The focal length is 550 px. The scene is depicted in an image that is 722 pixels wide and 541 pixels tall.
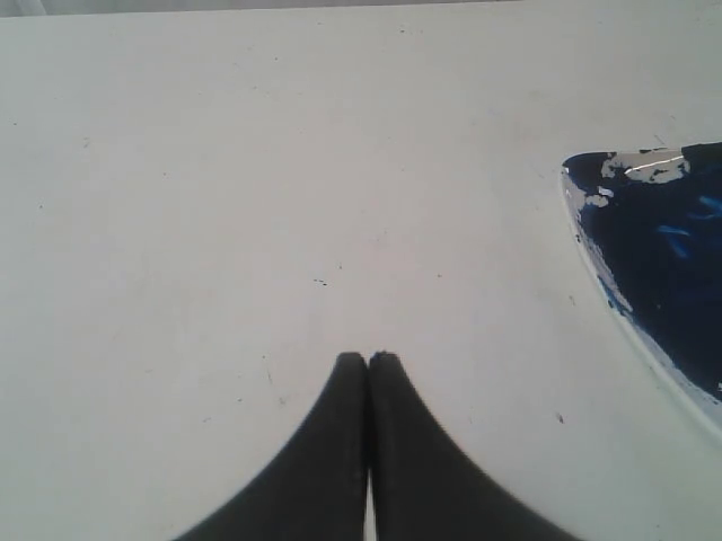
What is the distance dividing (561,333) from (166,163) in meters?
0.30

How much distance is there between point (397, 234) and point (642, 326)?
145 millimetres

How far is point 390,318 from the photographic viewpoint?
30.2 centimetres

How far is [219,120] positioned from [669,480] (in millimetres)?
393

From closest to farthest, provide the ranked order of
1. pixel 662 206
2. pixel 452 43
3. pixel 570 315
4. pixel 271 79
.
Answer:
pixel 570 315 → pixel 662 206 → pixel 271 79 → pixel 452 43

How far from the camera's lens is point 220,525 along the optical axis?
0.200 feet

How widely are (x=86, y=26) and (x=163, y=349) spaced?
0.48 metres

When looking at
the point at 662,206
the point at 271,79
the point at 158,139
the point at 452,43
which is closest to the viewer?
the point at 662,206

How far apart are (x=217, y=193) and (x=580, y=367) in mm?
257

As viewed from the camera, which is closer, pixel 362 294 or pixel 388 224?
pixel 362 294

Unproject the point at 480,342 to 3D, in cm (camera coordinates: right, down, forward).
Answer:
(6.2, 5.0, 28.8)

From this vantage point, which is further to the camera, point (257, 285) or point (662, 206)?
point (662, 206)

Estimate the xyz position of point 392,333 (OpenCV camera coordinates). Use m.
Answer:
(0.017, 0.046, 0.294)

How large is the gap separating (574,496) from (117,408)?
0.21m

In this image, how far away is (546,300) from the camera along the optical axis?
30.8 centimetres

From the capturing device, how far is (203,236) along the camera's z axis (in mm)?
356

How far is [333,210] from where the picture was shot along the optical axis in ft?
1.22

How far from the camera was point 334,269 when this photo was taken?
0.33 metres

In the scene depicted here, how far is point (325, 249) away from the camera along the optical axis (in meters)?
0.34

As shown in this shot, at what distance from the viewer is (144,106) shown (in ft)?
1.59

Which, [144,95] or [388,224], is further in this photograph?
[144,95]

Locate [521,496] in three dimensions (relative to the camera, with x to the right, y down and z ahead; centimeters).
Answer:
(6.7, 10.3, 23.1)

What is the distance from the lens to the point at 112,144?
441 millimetres
